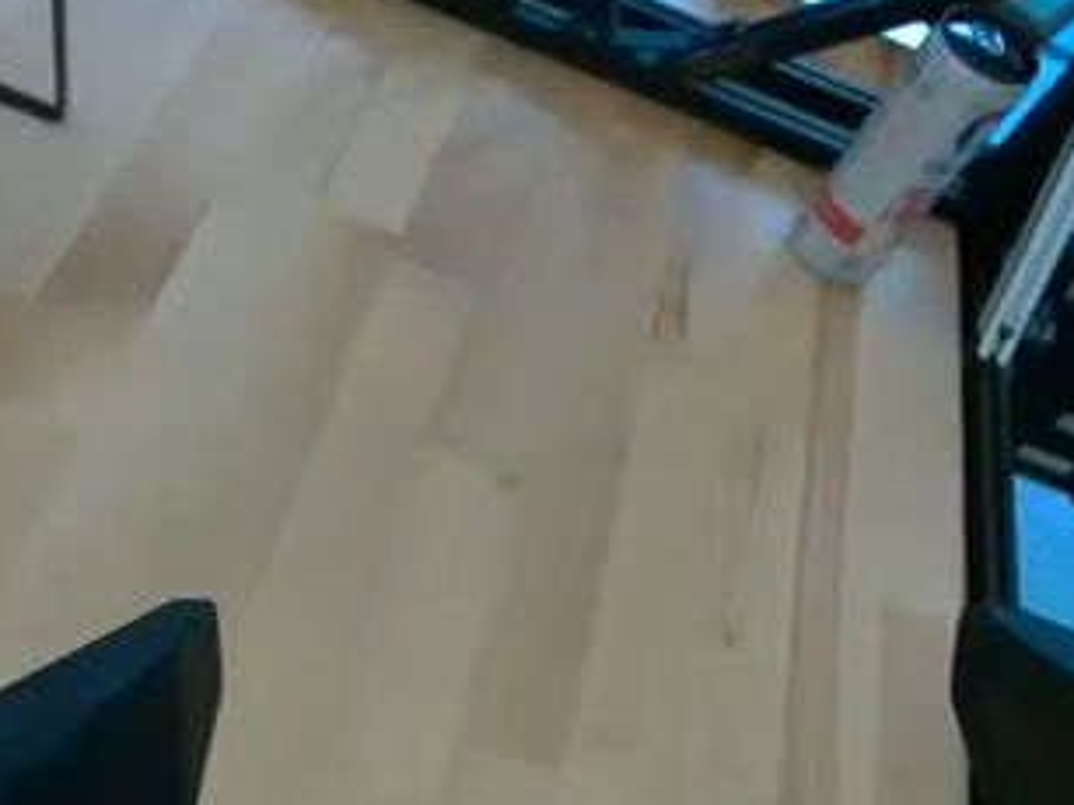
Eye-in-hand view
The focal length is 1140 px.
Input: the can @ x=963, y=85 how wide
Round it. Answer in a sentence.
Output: The width across the can @ x=963, y=85 works out to 2 inches.
